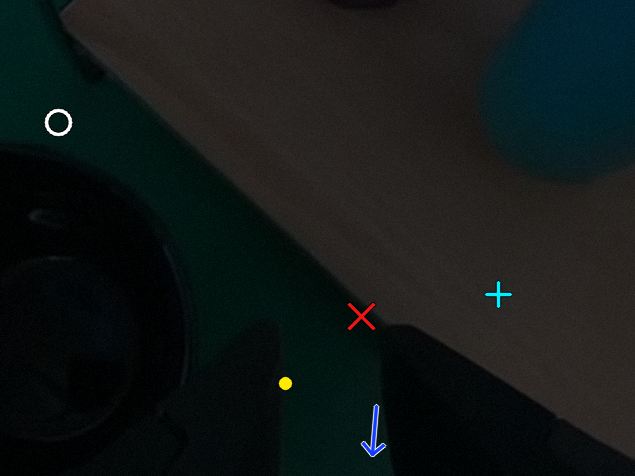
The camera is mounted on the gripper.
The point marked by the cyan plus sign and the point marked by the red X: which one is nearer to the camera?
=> the point marked by the cyan plus sign
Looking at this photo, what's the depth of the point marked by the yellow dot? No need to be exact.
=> approx. 29 centimetres
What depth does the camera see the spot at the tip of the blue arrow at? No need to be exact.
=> approx. 29 centimetres
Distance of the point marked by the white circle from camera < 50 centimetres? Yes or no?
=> yes
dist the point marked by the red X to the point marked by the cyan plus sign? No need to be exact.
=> approx. 6 centimetres
